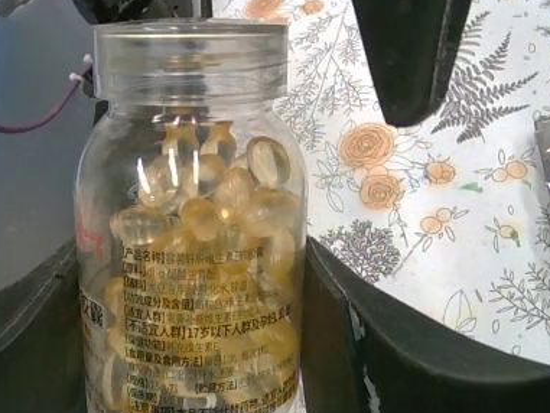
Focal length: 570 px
Q1. Next: the surface at (x=166, y=54) or the surface at (x=546, y=114), which is closer to the camera?
A1. The surface at (x=166, y=54).

Q2. Next: the surface at (x=231, y=84) or the surface at (x=337, y=247), which is closer to the camera?
A2. The surface at (x=231, y=84).

Q3. What's the camera depth reading for the surface at (x=26, y=299) in centimetres? A rough figure will do.
A3. About 9cm.

Q4. Give me the depth of the surface at (x=240, y=129). Give it in centimetres. A rough figure will do.
A4. About 11cm.

Q5. Less than 20cm from the camera: is that where the surface at (x=331, y=289) is?
A5. Yes.

Q6. Estimate the real-world distance between the surface at (x=337, y=247) and the surface at (x=546, y=114). Give it in centimetres. A rough figure will do.
A6. About 15cm.

